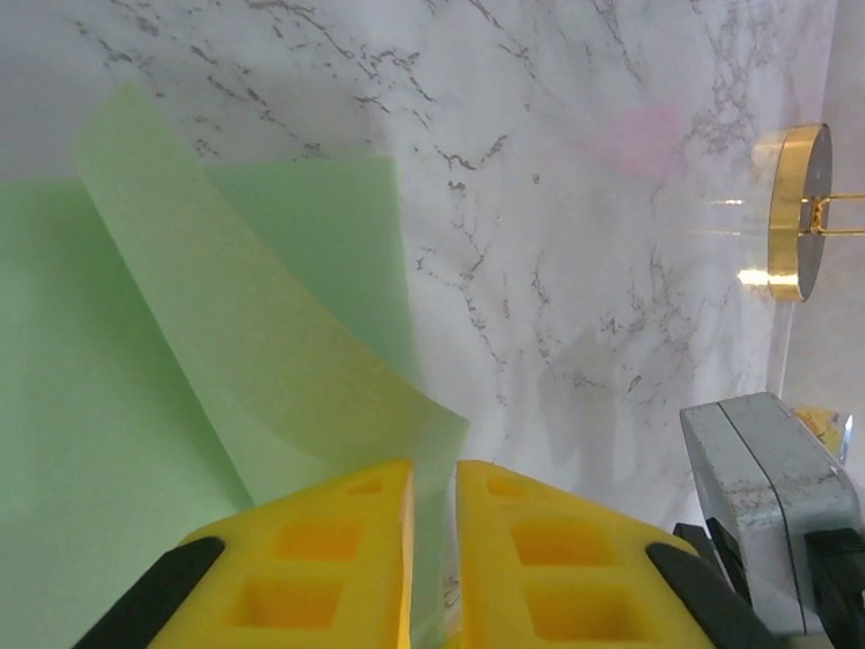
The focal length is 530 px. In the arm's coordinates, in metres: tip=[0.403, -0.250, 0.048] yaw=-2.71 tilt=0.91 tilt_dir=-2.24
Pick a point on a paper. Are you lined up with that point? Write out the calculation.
Paper: at (231, 350)
Where the gripper would land if it went straight down: (316, 438)
Offset right in the image ~ -0.023 m
Offset up in the image ~ 0.025 m
Image right, in the arm's axes = (cos(yaw), sin(yaw)) = (cos(-2.71), sin(-2.71)) = (-0.908, -0.418)
Image up, in the arm's axes = (-sin(yaw), cos(yaw)) = (0.418, -0.908)
Move = offset right * image right + offset up * image up = -0.023 * (-0.908, -0.418) + 0.025 * (0.418, -0.908) = (0.031, -0.013) m
Goal = tip + move = (0.403, -0.250) + (0.031, -0.013) = (0.434, -0.263) m
Length of the move = sqrt(0.031**2 + (-0.013)**2) = 0.034 m
Lined up (within 0.02 m)? 0.034 >= 0.02, so no
